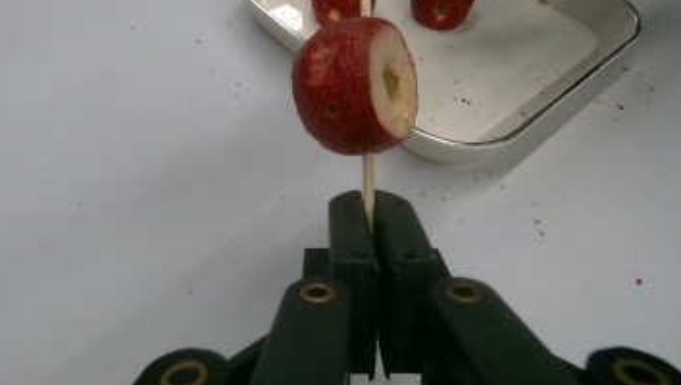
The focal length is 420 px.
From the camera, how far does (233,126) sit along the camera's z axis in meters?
0.16

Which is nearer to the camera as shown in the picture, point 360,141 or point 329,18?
point 360,141

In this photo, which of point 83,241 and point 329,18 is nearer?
point 83,241

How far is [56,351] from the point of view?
4.31 inches

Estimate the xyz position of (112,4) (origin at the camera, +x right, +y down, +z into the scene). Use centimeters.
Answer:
(-11.0, -9.1, 19.7)

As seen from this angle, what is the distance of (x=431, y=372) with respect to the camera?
2.75 inches

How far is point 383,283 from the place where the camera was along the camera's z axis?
3.10 inches

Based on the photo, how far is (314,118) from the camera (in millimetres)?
78

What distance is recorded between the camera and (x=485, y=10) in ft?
0.72

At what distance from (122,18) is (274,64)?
0.08 metres

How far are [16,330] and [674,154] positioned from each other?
0.24 m

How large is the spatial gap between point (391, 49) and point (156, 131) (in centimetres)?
11.2

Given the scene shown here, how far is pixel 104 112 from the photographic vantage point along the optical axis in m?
0.16

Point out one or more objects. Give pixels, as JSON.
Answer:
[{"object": "skewer", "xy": [368, 178]}]

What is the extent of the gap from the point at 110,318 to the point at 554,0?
25.2cm

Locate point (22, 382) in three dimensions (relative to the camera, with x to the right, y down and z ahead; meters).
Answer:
(-0.084, 0.050, 0.104)

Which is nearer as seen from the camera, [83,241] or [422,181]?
[83,241]

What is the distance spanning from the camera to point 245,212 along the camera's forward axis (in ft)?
0.46
